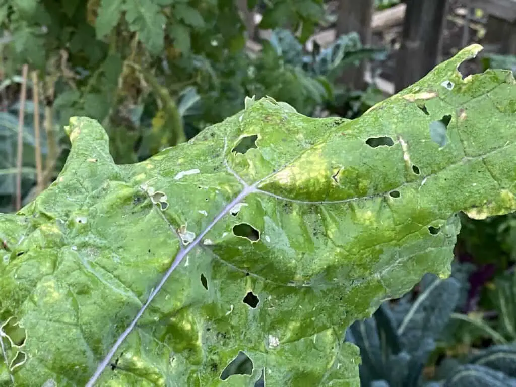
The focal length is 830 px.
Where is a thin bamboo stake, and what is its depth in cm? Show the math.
Location: (21, 138)
Opposite edges: (17, 210), (24, 64)
Span in pixels = sqrt((24 - 17)^2 + (210 - 64)^2) = 146 px
Actual span ≈ 32.0 cm
Distance = focal length * actual span / span in pixels = 830 * 32.0 / 146 = 181.9 cm
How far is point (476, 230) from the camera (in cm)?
216.5
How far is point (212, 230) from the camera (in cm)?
103.7
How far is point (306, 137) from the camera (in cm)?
108.2
